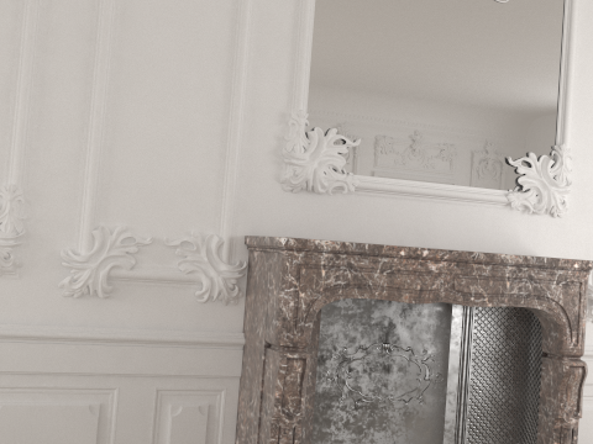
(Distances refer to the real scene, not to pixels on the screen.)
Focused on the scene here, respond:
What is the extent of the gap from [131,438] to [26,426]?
430mm

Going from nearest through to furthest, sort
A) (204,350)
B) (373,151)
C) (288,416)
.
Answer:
(288,416)
(204,350)
(373,151)

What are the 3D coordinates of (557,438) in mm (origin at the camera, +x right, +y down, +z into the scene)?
(1179, 979, 4878)

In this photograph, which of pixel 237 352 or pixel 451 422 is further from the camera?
pixel 451 422

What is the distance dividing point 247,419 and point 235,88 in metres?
1.43

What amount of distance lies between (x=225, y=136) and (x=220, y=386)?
3.57 feet

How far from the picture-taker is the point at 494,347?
5231 mm

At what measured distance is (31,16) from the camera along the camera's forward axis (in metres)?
4.49

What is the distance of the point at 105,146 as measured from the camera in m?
4.62

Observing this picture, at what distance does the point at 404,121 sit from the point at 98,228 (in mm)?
1504

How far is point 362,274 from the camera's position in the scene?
4513 millimetres

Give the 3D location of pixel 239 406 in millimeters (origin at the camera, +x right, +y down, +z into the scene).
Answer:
(-245, 800, 4790)

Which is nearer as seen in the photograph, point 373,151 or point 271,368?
point 271,368

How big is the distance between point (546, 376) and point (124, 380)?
6.20 ft

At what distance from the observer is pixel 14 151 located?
176 inches

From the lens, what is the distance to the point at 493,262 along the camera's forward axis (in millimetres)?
4720

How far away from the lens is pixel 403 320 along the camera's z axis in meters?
5.22

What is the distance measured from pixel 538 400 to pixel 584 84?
1628 mm

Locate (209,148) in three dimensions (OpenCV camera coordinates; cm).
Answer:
(-37, -32, 478)

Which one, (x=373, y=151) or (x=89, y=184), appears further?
(x=373, y=151)

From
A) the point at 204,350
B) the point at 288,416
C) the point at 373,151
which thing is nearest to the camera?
the point at 288,416

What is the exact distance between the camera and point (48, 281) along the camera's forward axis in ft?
14.9

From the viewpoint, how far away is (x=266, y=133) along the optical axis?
486 centimetres
